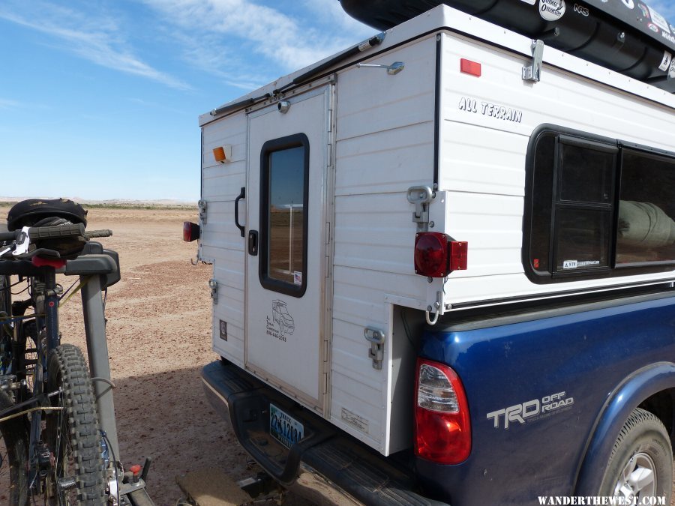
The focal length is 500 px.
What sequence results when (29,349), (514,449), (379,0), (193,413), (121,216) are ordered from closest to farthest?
(514,449) → (379,0) → (29,349) → (193,413) → (121,216)

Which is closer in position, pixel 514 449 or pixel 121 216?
pixel 514 449

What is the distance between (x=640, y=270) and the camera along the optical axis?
298cm

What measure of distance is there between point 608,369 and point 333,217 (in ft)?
5.13

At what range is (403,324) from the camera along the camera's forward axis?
224cm

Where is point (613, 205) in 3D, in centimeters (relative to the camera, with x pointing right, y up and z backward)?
(153, 26, -276)

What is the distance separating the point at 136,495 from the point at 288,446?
3.11 feet

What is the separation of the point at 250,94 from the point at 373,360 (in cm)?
203

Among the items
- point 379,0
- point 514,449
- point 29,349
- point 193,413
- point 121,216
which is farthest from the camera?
point 121,216

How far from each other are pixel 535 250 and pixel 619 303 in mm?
722

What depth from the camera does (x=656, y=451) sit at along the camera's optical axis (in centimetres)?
285

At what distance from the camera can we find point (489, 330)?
2.12 meters

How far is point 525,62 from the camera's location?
7.50 feet

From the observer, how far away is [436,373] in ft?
6.68

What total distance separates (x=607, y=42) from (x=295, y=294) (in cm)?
240

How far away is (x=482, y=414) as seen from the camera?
2035mm

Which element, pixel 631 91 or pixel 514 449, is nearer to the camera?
pixel 514 449

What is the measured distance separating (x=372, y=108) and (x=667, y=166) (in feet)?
6.94

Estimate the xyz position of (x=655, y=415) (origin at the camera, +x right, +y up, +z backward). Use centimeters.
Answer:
(188, -97, -296)

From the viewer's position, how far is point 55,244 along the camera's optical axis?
7.21 feet

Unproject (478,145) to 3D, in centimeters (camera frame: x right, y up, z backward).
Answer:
(60, 46, -213)

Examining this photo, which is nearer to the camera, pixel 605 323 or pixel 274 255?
pixel 605 323

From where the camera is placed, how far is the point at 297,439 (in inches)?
112
